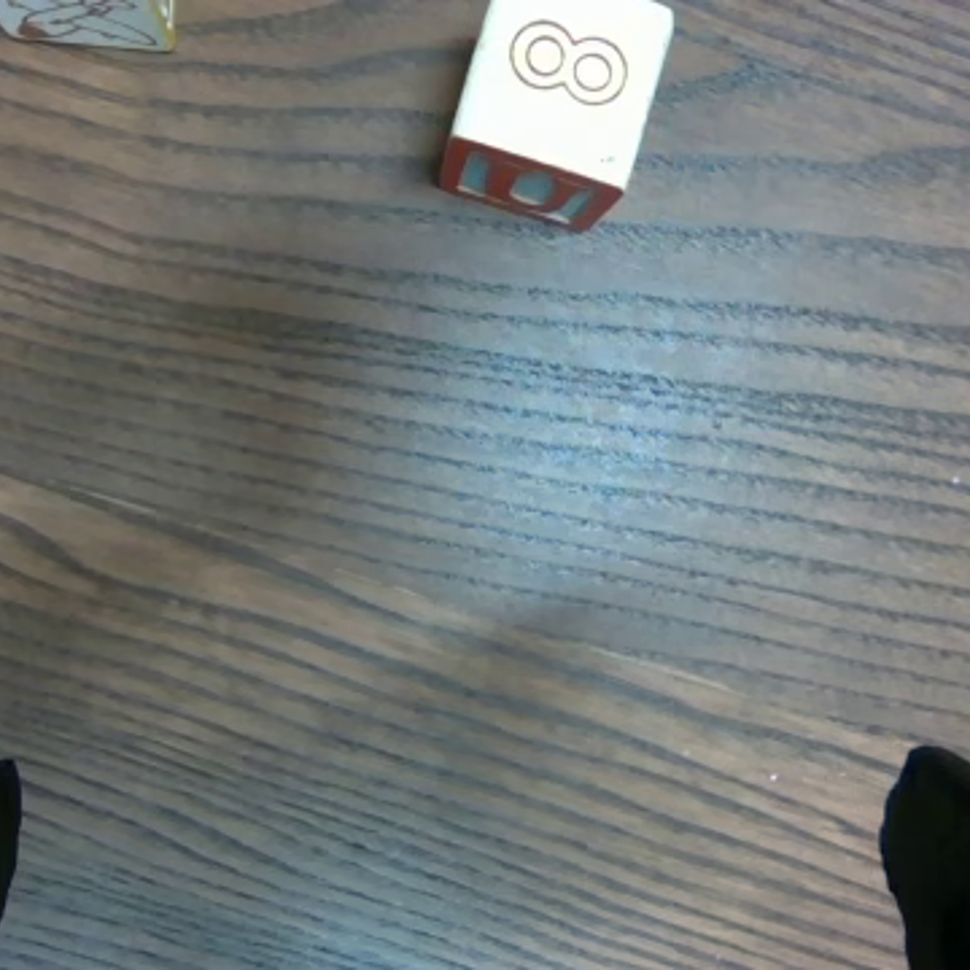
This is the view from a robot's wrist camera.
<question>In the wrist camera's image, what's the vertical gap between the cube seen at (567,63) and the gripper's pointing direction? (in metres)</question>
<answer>0.072 up</answer>
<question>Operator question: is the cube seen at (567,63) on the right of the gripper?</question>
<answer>yes</answer>
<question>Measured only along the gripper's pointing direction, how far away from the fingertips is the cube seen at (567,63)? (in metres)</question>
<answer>0.084</answer>
